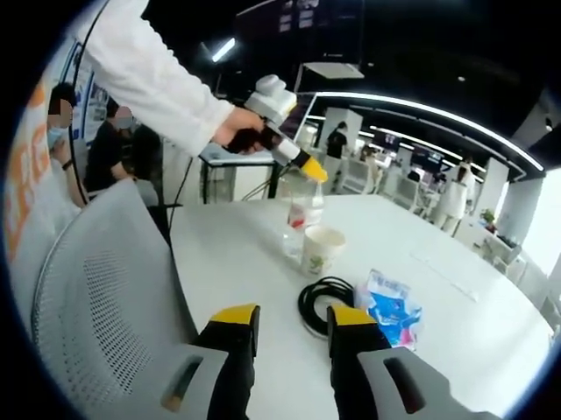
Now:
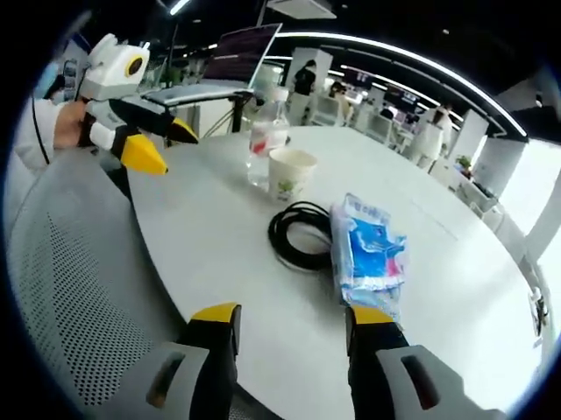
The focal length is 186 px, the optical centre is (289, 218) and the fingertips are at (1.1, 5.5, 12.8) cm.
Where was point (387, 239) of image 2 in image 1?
[404, 311]
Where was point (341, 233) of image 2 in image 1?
[362, 308]
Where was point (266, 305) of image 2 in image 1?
[288, 364]
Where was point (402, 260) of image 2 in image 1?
[416, 329]
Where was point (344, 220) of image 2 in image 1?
[366, 299]
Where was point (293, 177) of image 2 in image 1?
[324, 254]
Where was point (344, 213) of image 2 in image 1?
[367, 290]
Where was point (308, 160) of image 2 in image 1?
[338, 239]
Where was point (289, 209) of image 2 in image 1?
[319, 282]
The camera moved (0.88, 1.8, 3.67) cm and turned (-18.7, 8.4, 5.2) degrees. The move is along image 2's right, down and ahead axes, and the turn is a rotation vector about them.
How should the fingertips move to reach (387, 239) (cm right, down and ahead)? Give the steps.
Match in image 1: (404, 311)
Lens distortion: too large to triangulate
Estimated depth: about 26.5 cm
Right of the camera: about 15.5 cm
Down from the camera: about 3.4 cm
From the fingertips = (right, down, depth) - fingertips = (15.5, 3.4, 26.5) - (1.1, 5.5, 12.8) = (14.4, -2.1, 13.7) cm
Between the fingers? no
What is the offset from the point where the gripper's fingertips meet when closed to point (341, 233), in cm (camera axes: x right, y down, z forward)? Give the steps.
Match in image 1: (362, 308)
Lens distortion: too large to triangulate
Estimated depth: about 18.9 cm
Right of the camera = (x - centre x) * depth / focal length = (341 - 289) * 18.9 / 186 = 5.3 cm
Down from the camera = (y - centre y) * depth / focal length = (233 - 218) * 18.9 / 186 = 1.5 cm
From the fingertips = (right, down, depth) - fingertips = (5.3, 1.5, 18.9) - (1.1, 5.5, 12.8) = (4.2, -4.0, 6.1) cm
Between the fingers? no
